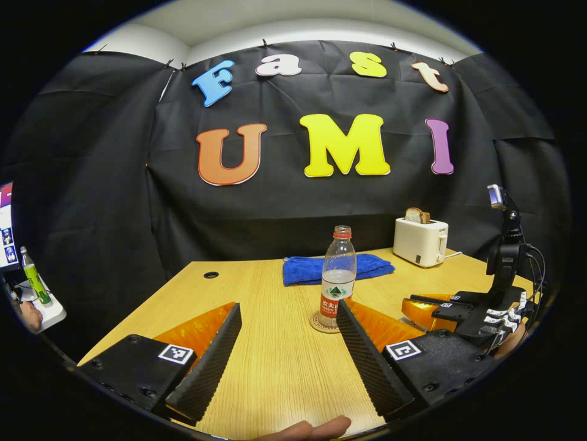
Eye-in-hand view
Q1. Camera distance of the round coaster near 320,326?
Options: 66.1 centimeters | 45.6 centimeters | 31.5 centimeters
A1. 31.5 centimeters

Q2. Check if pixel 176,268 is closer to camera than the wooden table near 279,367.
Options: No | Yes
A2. No

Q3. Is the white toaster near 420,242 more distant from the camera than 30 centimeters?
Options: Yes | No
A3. Yes

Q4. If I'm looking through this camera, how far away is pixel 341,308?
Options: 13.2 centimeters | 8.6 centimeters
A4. 13.2 centimeters

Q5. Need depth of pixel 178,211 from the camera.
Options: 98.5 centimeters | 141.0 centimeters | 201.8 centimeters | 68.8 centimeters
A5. 68.8 centimeters

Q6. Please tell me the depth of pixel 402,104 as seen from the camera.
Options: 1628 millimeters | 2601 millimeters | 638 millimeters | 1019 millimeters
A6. 638 millimeters

